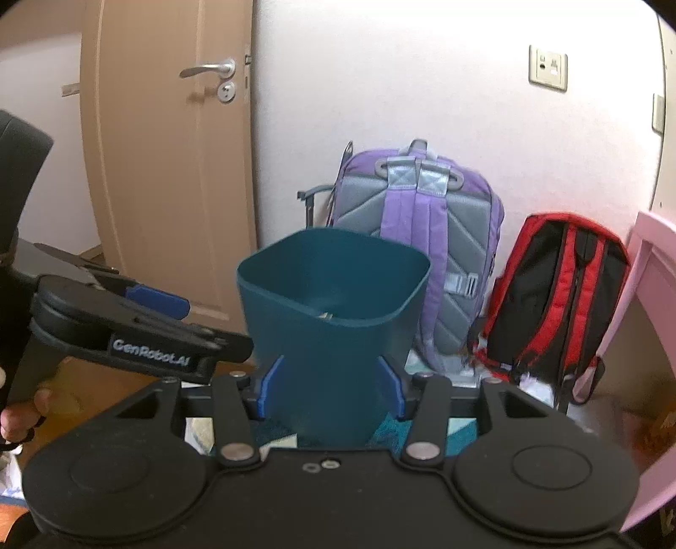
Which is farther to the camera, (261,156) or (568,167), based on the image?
(261,156)

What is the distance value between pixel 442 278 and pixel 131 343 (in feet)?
1.616

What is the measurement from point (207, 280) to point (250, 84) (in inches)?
24.76

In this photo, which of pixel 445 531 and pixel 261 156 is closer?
pixel 445 531

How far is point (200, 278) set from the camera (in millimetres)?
995

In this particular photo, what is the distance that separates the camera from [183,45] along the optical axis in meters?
0.597

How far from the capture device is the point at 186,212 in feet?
2.854

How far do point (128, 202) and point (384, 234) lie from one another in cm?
91.8

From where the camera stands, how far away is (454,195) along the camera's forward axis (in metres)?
0.471

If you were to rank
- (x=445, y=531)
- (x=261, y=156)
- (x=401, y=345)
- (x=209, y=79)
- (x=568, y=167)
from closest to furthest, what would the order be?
(x=445, y=531) < (x=401, y=345) < (x=568, y=167) < (x=209, y=79) < (x=261, y=156)

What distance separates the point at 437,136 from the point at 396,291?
35.5 centimetres

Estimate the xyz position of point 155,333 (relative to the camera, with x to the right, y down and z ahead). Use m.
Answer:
(-0.078, 0.021, 0.121)

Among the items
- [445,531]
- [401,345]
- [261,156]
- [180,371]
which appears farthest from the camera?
[261,156]

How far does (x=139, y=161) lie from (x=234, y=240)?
43.4 cm

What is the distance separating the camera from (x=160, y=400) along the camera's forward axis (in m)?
0.073

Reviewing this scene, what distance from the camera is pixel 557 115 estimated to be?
1.414ft

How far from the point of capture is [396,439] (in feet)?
1.597

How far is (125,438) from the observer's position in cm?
5.2

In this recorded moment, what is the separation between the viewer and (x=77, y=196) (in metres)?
1.657

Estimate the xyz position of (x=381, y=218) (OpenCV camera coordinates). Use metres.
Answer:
(0.085, -0.118, 0.539)

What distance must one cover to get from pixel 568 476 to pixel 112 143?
1.225 meters

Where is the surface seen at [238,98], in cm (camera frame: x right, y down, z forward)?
(-23.4, -46.3, 65.6)

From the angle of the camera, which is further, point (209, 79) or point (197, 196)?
point (197, 196)
